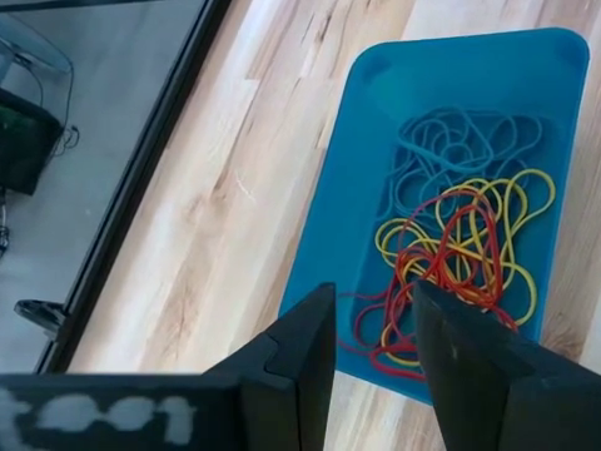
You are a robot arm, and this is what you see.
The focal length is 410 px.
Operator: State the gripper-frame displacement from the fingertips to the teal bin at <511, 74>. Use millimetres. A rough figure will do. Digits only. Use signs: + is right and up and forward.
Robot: [+86, +60, +149]
